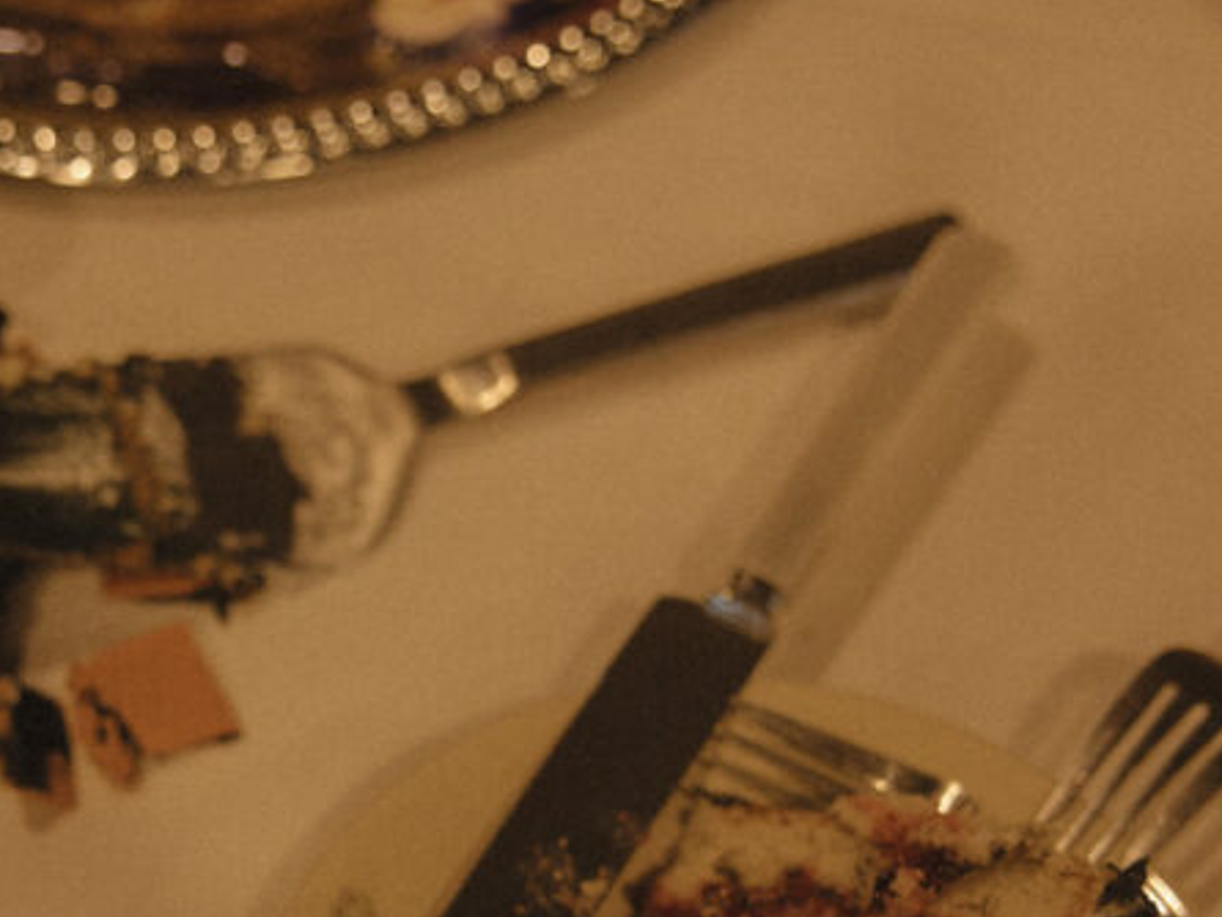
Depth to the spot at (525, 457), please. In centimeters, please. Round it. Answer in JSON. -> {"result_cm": 66}
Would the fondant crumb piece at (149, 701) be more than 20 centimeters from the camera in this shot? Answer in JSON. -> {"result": true}
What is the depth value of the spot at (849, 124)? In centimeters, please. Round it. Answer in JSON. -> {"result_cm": 72}
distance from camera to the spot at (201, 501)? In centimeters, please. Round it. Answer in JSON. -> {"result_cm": 63}
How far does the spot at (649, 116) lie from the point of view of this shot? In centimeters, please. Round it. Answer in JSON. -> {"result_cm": 72}
